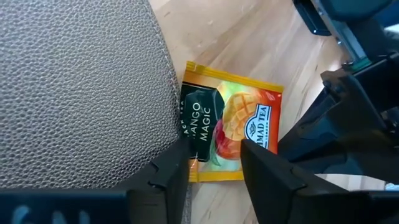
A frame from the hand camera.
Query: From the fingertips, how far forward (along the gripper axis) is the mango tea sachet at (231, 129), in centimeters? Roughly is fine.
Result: 1cm
